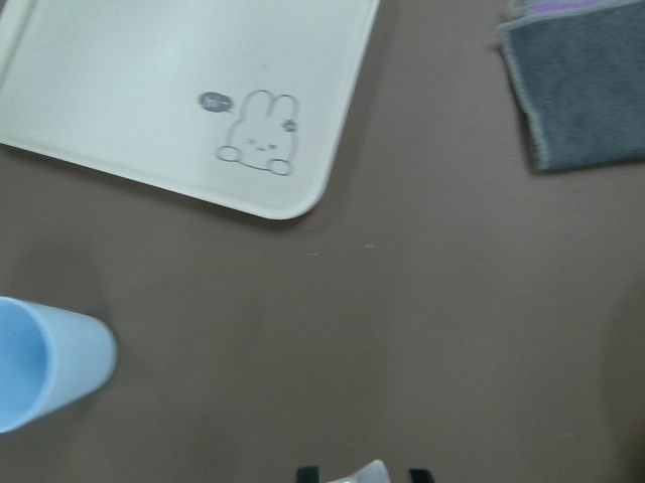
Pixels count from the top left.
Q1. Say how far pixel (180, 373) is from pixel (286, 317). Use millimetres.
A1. 86 millimetres.

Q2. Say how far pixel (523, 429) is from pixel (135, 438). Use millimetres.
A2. 265 millimetres.

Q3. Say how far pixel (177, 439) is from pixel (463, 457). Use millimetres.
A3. 194 millimetres.

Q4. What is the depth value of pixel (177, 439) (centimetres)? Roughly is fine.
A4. 33 centimetres.

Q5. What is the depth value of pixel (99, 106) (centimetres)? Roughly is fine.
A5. 38 centimetres.

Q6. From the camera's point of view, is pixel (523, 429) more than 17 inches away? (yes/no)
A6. No.

